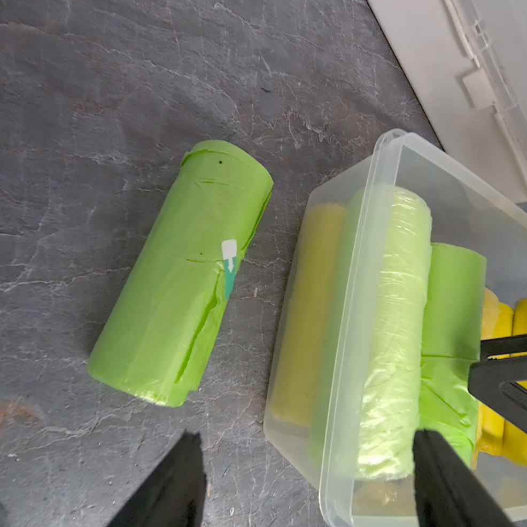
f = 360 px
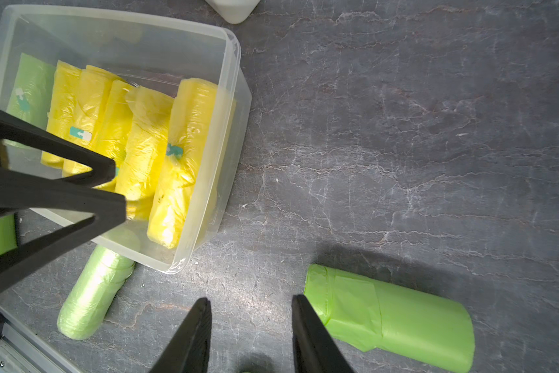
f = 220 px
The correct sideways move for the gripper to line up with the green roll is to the right.
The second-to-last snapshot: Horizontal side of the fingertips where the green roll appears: left
